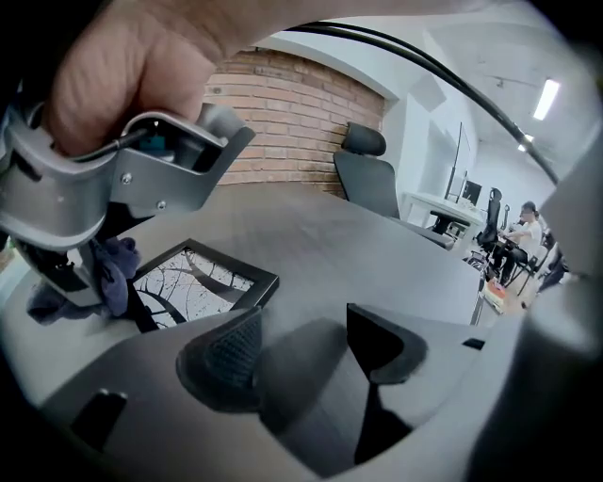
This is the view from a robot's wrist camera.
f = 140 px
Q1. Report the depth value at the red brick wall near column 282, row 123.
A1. 57.9 cm.

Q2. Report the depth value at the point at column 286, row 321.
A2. 10.6 cm.

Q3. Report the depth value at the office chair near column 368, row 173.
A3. 74.2 cm.

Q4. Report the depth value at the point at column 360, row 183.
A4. 71.4 cm.

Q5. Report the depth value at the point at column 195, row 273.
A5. 12.9 cm.

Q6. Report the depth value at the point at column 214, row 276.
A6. 13.0 cm.

